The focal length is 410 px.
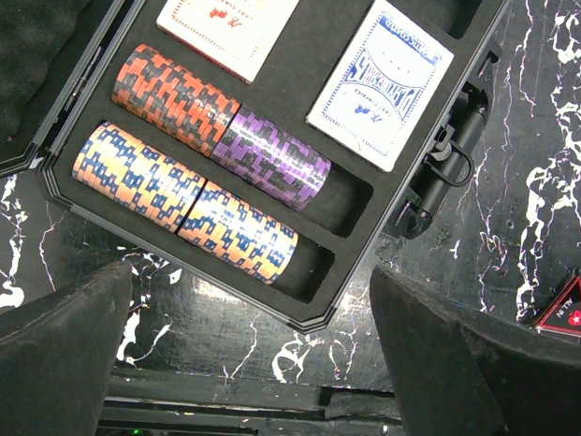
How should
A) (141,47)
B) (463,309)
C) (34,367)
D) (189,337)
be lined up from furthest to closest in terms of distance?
(189,337) > (141,47) > (463,309) > (34,367)

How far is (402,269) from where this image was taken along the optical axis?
34.9cm

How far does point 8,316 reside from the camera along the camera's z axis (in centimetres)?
8.8

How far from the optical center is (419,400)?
0.351ft

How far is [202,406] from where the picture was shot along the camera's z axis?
1.067ft

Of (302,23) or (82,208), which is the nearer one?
(82,208)

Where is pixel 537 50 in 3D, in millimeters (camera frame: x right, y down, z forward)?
(211, -143, 364)

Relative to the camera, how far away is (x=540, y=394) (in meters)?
0.064

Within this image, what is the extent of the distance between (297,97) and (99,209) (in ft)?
0.461

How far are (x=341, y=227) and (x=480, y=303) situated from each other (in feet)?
0.562

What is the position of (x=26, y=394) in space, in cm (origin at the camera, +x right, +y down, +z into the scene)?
(-5.3, 3.6, 7.6)

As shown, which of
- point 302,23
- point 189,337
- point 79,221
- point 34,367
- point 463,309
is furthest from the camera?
point 189,337

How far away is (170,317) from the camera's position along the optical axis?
0.302 metres

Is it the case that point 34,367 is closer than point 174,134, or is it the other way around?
point 34,367

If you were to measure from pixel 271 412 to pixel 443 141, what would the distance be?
25.3 cm

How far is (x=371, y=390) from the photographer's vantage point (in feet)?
1.164

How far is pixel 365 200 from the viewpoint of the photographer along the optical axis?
28.1cm

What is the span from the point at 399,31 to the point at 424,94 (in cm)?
4.3

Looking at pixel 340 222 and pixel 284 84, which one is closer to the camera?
pixel 284 84

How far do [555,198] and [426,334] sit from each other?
34.8 centimetres

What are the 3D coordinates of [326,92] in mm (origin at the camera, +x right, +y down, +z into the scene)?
(22, -79, 257)

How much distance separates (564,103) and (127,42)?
36.6 centimetres

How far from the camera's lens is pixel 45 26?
8.44 inches
